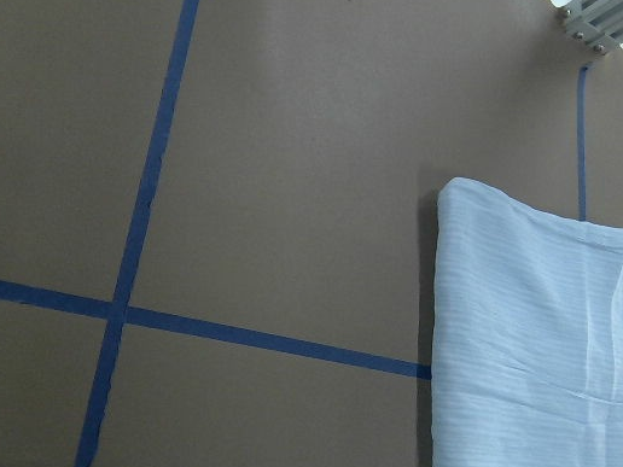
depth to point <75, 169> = 32.9 centimetres.
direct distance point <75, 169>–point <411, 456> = 28.8 centimetres.
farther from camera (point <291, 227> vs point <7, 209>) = Point <291, 227>.
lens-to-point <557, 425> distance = 45.1 centimetres.
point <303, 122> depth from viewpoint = 41.2 centimetres.
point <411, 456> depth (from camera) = 38.5 centimetres.
